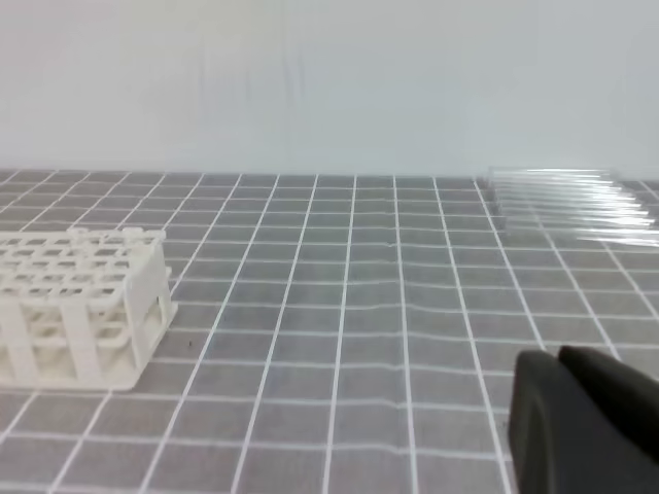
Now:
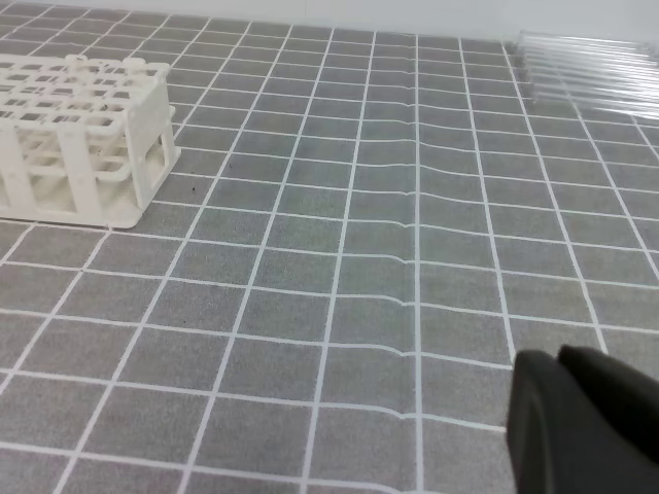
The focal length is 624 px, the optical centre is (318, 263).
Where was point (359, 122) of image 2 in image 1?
[346, 265]
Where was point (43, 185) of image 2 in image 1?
[45, 354]
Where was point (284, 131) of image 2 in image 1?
[275, 279]
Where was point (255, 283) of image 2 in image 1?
[253, 438]
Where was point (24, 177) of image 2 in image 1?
[28, 350]
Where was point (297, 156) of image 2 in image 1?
[288, 304]
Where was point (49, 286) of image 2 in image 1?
[51, 457]
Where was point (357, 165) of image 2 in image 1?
[346, 308]
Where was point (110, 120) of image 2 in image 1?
[111, 290]
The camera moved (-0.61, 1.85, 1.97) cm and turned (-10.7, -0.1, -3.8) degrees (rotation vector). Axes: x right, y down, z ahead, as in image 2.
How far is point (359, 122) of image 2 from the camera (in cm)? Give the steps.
In image 1: (346, 265)
Lens distortion: small
With the camera's turn undone = (346, 265) rotated by (10.7, 0.1, 3.8) degrees = (351, 149)
Disparity in y = 149 - 122 = 27 px
Pixels from centre = 149 - 263 = -114 px
Depth = (focal length × move down - pixels from centre × move ahead) / disparity = (624 × 1.85 - (-114) × 1.97) / 27 = (1154.4 - (-224.58)) / 27 = 1378.98 / 27 = 51.1 cm
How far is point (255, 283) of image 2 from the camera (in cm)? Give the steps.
In image 1: (253, 438)
Lens distortion: small
With the camera's turn undone = (253, 438) rotated by (10.7, 0.1, 3.8) degrees = (249, 313)
Disparity in y = 313 - 283 = 30 px
Pixels from centre = 313 - 263 = 50 px
Depth = (focal length × move down - pixels from centre × move ahead) / disparity = (624 × 1.85 - 50 × 1.97) / 30 = (1154.4 - 98.5) / 30 = 1055.9 / 30 = 35.2 cm
